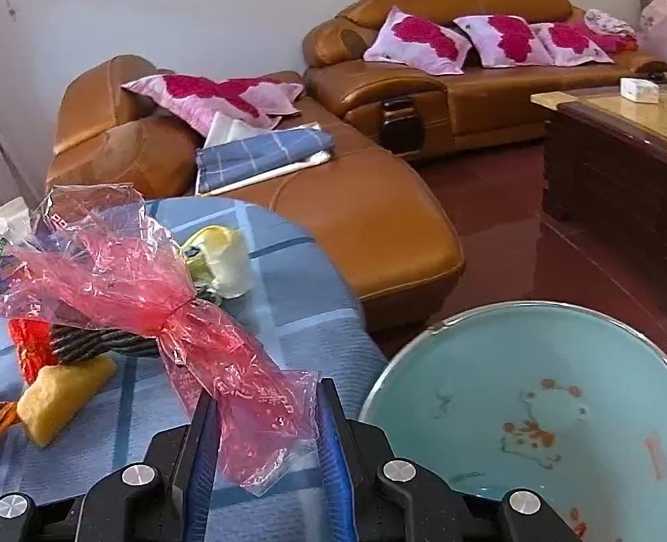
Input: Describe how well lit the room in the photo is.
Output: The room is evenly lit with soft light, and most things are easy to see.
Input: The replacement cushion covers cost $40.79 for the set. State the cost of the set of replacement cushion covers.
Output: $40.79
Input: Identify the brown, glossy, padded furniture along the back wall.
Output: It is a brown leather-look sofa.
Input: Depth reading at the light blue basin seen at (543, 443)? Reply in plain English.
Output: Maybe 322 millimeters.
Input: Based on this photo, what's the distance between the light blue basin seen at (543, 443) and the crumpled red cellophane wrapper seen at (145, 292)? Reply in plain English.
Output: Roughly 351 millimeters in a straight line.
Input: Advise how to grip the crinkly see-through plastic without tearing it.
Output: Pinch it gently where it's bunched.
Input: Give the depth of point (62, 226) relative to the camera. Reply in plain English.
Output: 119 millimeters, roughly.
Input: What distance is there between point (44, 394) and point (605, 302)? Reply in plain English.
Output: The distance is about 1297 millimeters.
